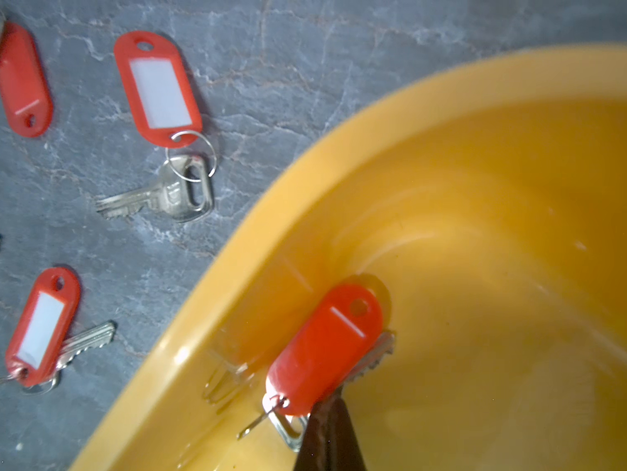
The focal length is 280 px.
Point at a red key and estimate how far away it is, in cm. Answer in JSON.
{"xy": [33, 350], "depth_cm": 11.9}
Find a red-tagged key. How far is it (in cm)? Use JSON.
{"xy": [155, 80], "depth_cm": 10.5}
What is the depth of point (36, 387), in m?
0.123
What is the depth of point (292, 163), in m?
0.106
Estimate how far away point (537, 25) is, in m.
0.094
